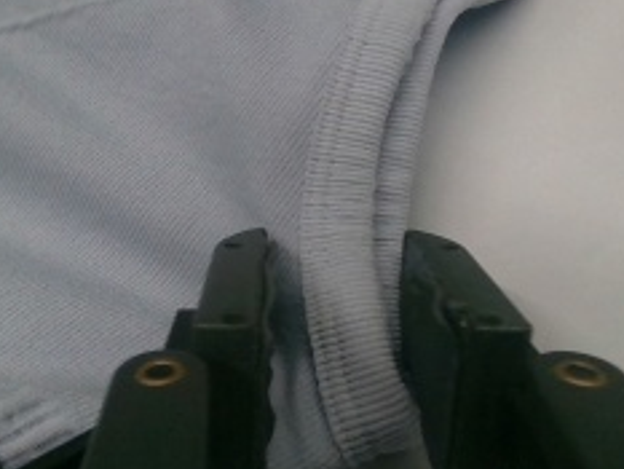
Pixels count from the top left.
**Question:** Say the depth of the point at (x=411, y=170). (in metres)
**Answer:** Approximately 0.10 m.

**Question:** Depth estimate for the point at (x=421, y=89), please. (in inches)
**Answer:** Approximately 4 in.

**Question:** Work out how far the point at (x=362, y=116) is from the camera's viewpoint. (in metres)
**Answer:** Approximately 0.10 m.

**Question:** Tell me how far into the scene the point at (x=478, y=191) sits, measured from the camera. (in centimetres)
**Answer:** Approximately 13 cm.

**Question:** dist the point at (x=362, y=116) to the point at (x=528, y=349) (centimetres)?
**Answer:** Approximately 5 cm.

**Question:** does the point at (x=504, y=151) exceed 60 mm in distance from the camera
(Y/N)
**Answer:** Y.

